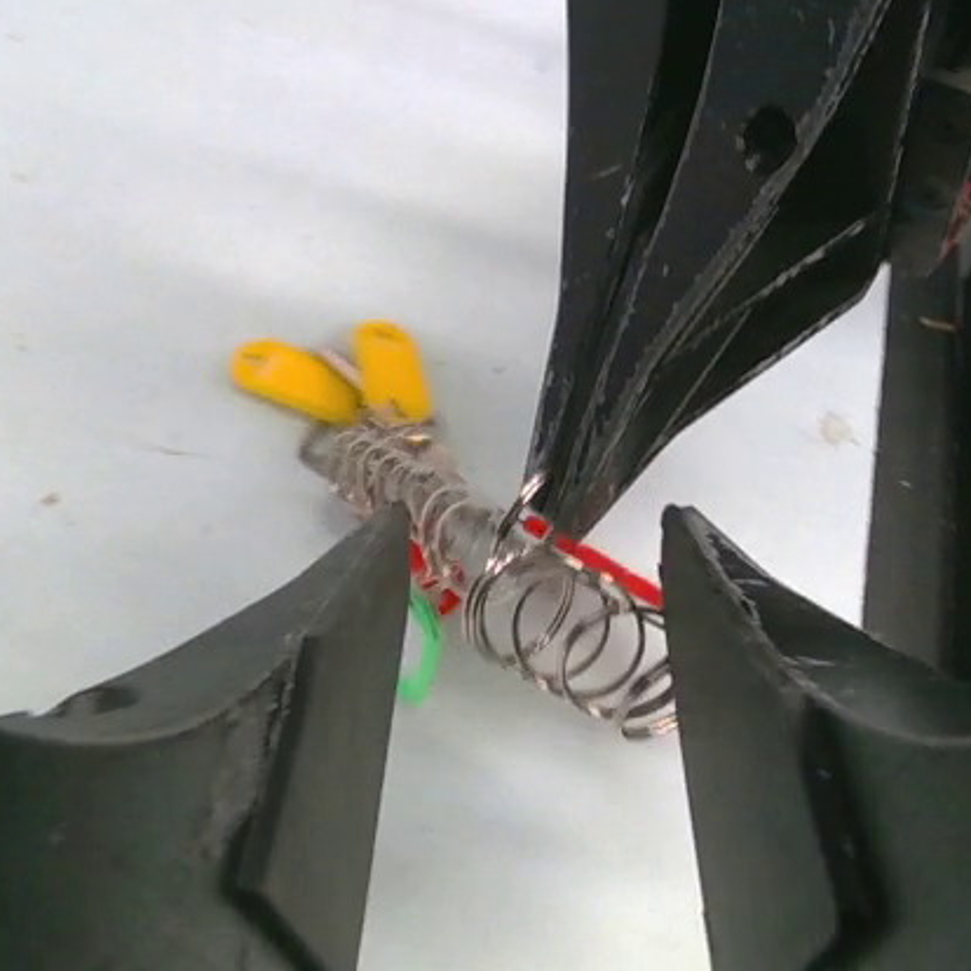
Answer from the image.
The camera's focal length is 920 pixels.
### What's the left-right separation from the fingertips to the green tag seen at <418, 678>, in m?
left 0.033 m

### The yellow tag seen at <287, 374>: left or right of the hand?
left

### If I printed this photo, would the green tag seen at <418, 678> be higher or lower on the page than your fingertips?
lower

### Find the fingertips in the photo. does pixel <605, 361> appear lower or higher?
higher

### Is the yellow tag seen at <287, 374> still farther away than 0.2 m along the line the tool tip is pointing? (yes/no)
no

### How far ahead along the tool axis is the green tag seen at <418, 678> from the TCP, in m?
approx. 0.024 m

